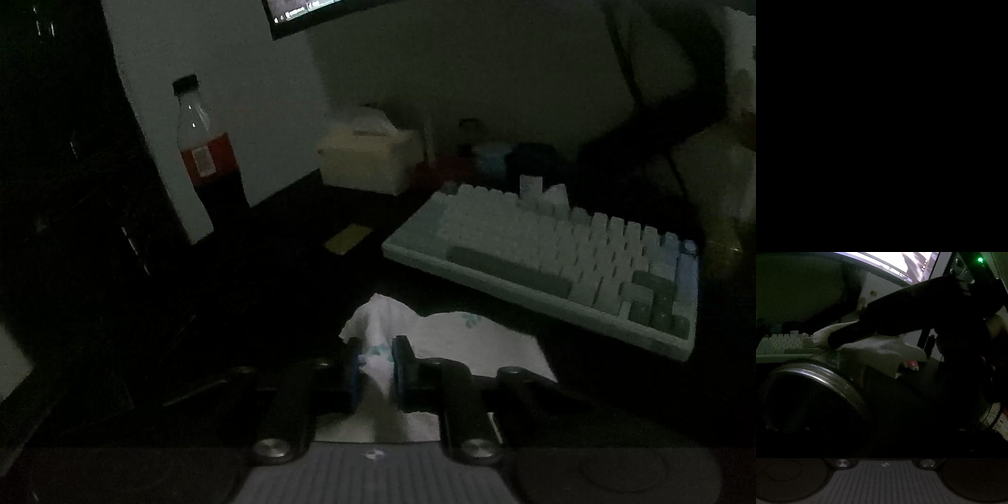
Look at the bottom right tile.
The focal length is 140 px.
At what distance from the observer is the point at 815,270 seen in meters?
0.297

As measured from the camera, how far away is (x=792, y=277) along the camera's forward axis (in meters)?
0.266

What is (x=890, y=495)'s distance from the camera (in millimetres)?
40

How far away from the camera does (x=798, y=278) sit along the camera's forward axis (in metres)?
0.279

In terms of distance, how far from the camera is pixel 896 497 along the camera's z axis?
3.9 centimetres
